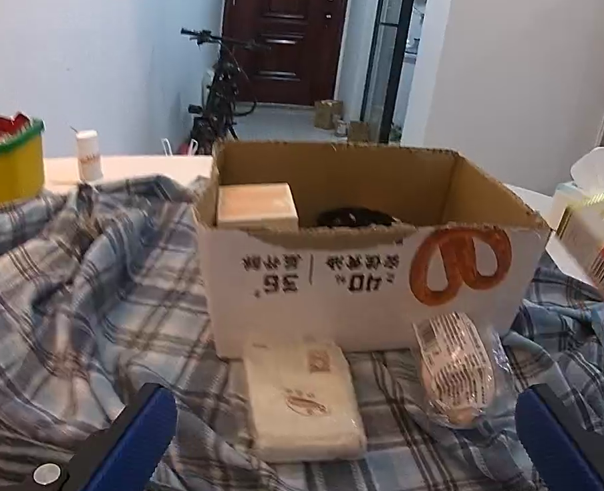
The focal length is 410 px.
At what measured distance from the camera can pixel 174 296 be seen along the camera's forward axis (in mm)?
301

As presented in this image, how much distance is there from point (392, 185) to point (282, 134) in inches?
119.39

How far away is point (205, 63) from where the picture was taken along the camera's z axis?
121.05 inches

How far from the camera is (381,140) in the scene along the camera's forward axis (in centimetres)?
271.3

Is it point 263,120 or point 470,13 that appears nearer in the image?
point 470,13

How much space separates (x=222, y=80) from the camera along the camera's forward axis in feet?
7.575

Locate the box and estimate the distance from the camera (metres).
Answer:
[367, 243], 0.218 metres

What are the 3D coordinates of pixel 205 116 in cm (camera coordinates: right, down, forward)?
(-53.4, -69.9, 212.7)

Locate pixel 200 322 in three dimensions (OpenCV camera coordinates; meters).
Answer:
(-0.072, 0.053, 0.279)

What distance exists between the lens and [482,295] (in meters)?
0.245

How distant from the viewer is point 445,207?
0.357m

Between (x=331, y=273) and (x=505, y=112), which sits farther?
(x=505, y=112)

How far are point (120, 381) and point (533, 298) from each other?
0.337 metres

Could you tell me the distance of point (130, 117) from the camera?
162.2cm

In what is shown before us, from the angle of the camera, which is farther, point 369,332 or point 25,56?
point 25,56

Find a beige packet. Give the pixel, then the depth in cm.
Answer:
[257,206], 26.5 cm

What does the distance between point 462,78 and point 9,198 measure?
1.598m

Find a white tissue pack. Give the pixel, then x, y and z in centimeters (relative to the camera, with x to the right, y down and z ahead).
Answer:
[304, 398], at (0.0, 7.9, 20.3)

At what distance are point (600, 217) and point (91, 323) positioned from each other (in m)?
0.292

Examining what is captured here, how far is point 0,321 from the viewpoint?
0.743 ft

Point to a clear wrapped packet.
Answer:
[454,371]
